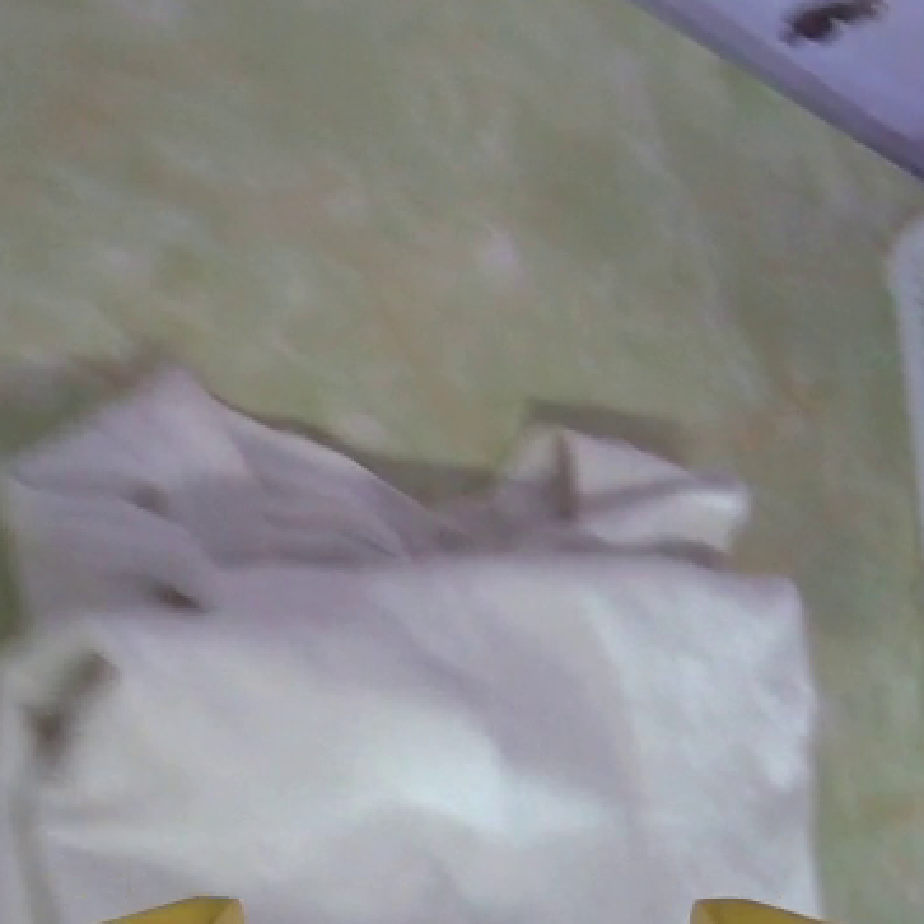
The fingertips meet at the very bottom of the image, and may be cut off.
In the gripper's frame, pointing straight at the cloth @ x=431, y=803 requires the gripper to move down.
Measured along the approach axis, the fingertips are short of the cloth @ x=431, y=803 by 0.108 m.
